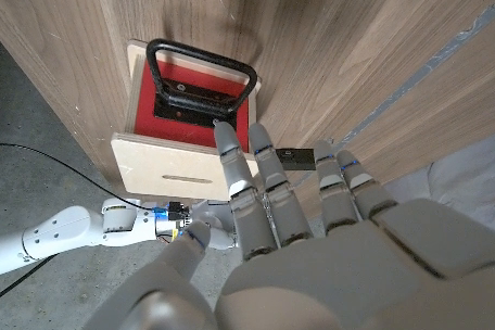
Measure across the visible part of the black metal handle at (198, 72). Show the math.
Actual size ≈ 6.0 cm
Edge pixels: (187, 109), (205, 51)
Size in pixels = √((205 - 187)² + (109 - 51)²) = 61 px
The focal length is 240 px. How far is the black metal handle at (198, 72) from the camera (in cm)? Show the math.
Distance = focal length · actual size / size in pixels = 240 · 6.0 / 61 = 23.6 cm
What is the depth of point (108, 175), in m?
0.56
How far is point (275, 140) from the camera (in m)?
0.44
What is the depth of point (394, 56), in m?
0.28
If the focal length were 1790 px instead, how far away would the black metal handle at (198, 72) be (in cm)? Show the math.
Distance = focal length · actual size / size in pixels = 1790 · 6.0 / 61 = 176.1 cm
